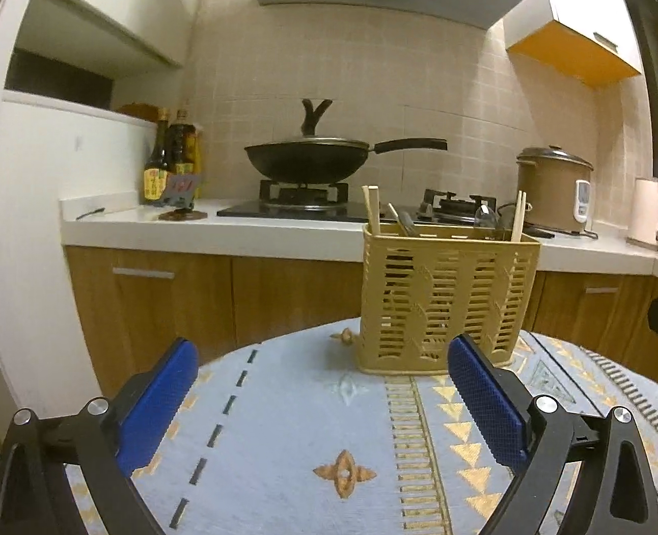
[request] Can you tell how far the spot at pixel (x=469, y=174) is from the camera?
[A] 40.5 inches
[B] 23.5 inches
[C] 70.1 inches
[D] 121.1 inches
[reply] A
[request] Find the real distance, not the image one, between the spot at pixel (x=583, y=310) and the spot at pixel (x=278, y=244).
[A] 39.5 inches
[B] 12.6 inches
[C] 27.0 inches
[D] 18.5 inches
[reply] C
[request] I'm checking: the spot at pixel (x=269, y=300) further than 10 inches from the camera?
[A] Yes
[B] No
[reply] A
[request] What distance is the spot at pixel (x=522, y=412) from the camera at?
[A] 9.6 inches
[B] 2.5 inches
[C] 4.9 inches
[reply] B
[request] Can you tell how far the spot at pixel (x=580, y=307) is from the camera?
[A] 21.4 inches
[B] 12.5 inches
[reply] A
